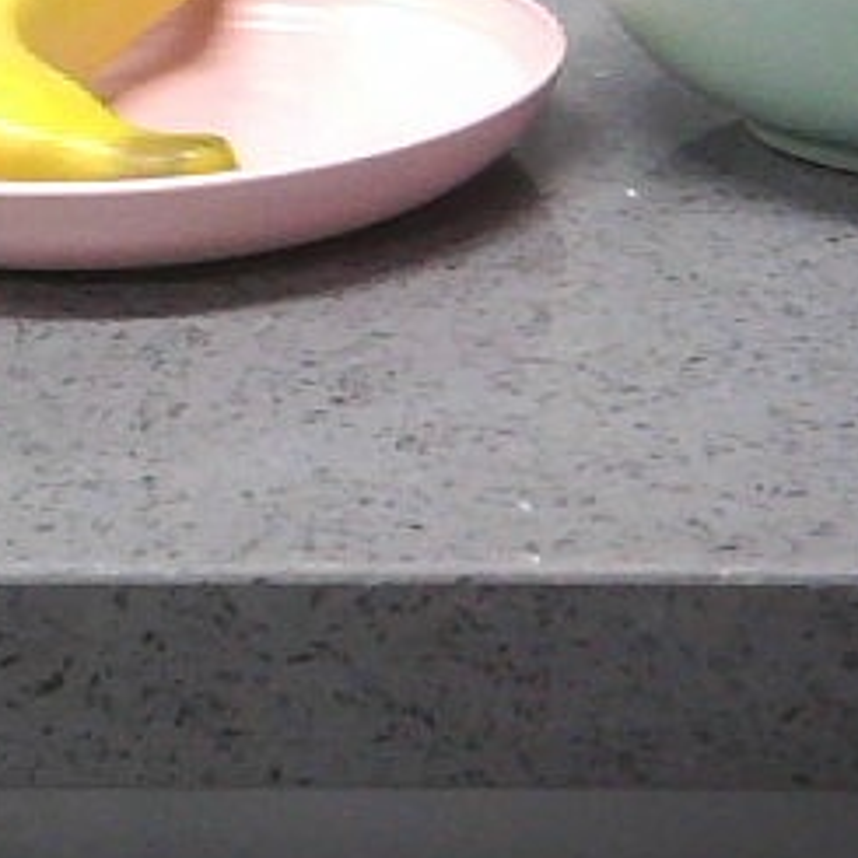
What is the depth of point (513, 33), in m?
0.44
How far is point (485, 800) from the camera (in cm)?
29.2
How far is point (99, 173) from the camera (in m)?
0.32
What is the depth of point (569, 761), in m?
0.26
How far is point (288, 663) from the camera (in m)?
0.26
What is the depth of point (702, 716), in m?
0.26
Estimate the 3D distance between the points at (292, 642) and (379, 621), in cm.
1.3
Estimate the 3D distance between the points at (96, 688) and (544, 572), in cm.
7.0
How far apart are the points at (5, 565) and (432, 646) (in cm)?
6.4
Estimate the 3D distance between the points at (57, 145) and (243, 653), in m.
0.12
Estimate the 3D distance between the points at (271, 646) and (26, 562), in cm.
3.8
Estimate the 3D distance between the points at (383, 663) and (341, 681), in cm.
0.7
